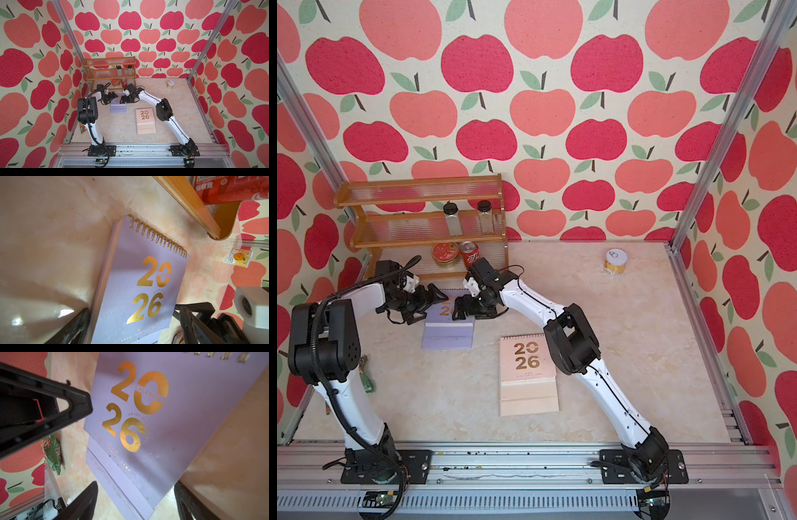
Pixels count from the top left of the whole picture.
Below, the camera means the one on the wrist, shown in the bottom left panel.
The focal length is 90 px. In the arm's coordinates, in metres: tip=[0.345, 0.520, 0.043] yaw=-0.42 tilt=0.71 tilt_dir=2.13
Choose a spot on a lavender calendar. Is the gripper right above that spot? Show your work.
Lavender calendar: pixel (167, 433)
Where the gripper would land: (147, 476)
Error right in the picture ≈ 0.023 m
Error up in the picture ≈ 0.051 m
Picture right, in the arm's axes = (cos(yaw), sin(yaw)) = (cos(-0.42), sin(-0.42)) = (0.913, -0.408)
Picture up, in the arm's axes = (-sin(yaw), cos(yaw)) = (0.408, 0.913)
Move = error right × picture right + error up × picture up = 0.023 × (0.913, -0.408) + 0.051 × (0.408, 0.913) = (0.042, 0.037) m
Goal = tip + move = (0.345, 0.520) + (0.042, 0.037) = (0.387, 0.557) m
Distance to move = √(0.042² + 0.037²) = 0.056 m
Lined up (within 0.02 m)? 0.056 ≥ 0.02, so no
